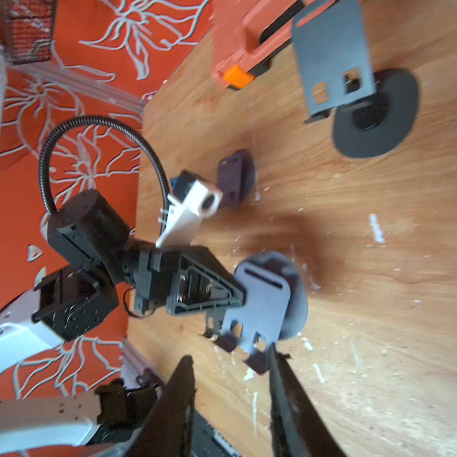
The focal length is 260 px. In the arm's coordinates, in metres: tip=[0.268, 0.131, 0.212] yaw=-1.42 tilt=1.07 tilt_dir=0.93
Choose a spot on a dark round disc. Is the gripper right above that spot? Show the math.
Dark round disc: pixel (372, 124)
Going straight down, the gripper lands at: (419, 322)
Offset right in the image ≈ -0.017 m
Offset up in the image ≈ 0.176 m
Image right, in the arm's axes = (cos(yaw), sin(yaw)) = (cos(-1.42), sin(-1.42)) = (0.150, -0.989)
Image up, in the arm's axes = (-sin(yaw), cos(yaw)) = (0.989, 0.150)
Move = offset right × image right + offset up × image up = -0.017 × (0.150, -0.989) + 0.176 × (0.989, 0.150) = (0.172, 0.043) m
Target = tip + move = (0.268, 0.131) + (0.172, 0.043) = (0.440, 0.174) m
Length of the move = √(0.172² + 0.043²) = 0.177 m
Lined up (within 0.02 m)? 0.177 ≥ 0.02, so no
